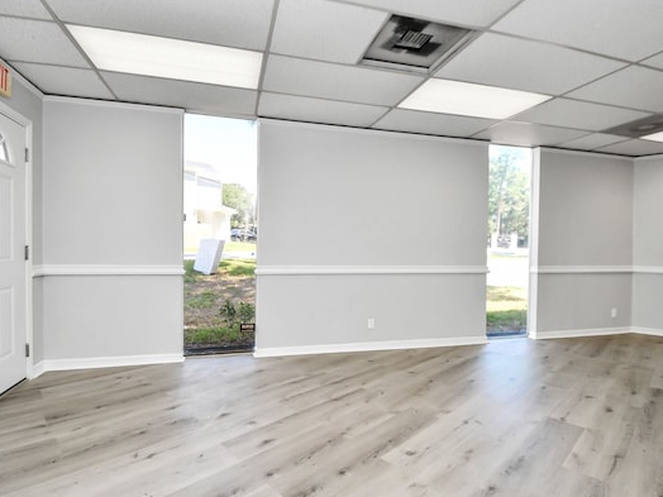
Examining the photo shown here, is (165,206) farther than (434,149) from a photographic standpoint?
No

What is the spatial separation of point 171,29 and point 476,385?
3.60 metres

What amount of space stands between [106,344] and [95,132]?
6.68 ft

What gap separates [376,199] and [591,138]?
272 centimetres

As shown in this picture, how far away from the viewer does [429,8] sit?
7.19ft

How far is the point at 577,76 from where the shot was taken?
300 cm

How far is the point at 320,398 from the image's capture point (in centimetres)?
306

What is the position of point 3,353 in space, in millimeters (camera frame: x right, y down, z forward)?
(-2545, 814, 2959)

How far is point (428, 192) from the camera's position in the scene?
4.69 meters

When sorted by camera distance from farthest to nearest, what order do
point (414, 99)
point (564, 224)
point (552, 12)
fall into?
point (564, 224) > point (414, 99) > point (552, 12)

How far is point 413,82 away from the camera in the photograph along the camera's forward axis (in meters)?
3.17

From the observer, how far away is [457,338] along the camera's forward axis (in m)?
4.80

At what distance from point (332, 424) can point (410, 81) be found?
8.82 ft

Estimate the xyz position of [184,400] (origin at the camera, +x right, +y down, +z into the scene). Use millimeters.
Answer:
(-1140, 1173, 2963)

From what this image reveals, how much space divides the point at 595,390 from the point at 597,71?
2.61 metres

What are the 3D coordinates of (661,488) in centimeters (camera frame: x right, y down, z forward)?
(169, 123, 199)

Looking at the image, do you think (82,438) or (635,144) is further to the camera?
(635,144)

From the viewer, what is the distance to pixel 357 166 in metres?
4.44

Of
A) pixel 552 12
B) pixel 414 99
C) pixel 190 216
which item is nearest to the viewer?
pixel 552 12

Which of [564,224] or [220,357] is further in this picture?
[564,224]

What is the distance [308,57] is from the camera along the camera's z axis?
2789 mm

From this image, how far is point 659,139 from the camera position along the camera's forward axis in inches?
185

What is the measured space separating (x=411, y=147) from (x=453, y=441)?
327 cm
